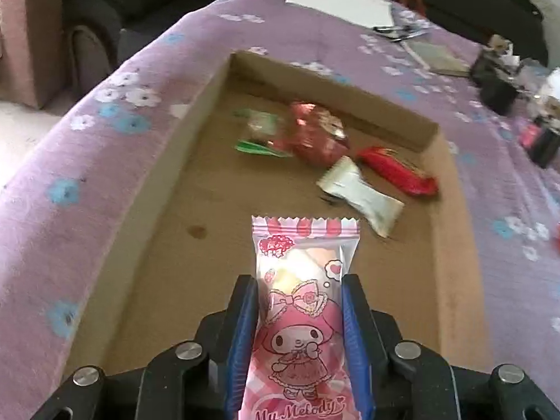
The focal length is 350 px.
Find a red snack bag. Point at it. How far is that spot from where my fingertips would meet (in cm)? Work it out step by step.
Where the fingertips would meet: at (296, 285), depth ≈ 13.1 cm
Red snack bag: at (399, 172), depth ≈ 27.3 cm
Ahead = object depth − fingertip depth = 27.3 − 13.1 = 14.2 cm
Right of the fingertips ≈ 8.3 cm
Down from the fingertips ≈ -5.3 cm
Distance = √(ahead² + right² + down²) = √(14.2² + 8.3² + (-5.3)²) = 17.3 cm
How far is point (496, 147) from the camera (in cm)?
38.6
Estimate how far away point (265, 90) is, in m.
0.298
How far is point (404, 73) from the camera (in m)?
0.439
